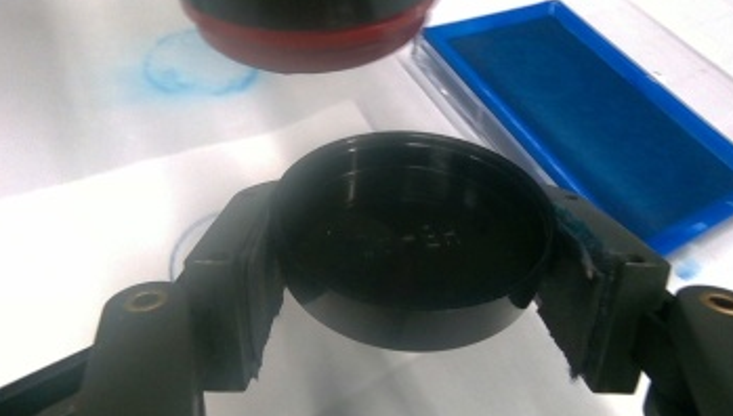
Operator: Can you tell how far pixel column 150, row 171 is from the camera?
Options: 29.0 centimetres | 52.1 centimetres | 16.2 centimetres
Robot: 16.2 centimetres
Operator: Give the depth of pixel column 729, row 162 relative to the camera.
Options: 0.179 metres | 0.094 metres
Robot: 0.179 metres
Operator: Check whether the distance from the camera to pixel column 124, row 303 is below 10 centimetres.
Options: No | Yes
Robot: Yes
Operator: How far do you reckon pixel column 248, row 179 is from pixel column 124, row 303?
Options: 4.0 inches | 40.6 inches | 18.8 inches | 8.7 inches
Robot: 4.0 inches
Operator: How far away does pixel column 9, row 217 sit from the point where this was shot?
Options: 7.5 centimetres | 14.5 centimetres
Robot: 14.5 centimetres
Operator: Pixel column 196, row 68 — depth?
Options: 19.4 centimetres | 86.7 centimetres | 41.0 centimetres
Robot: 19.4 centimetres
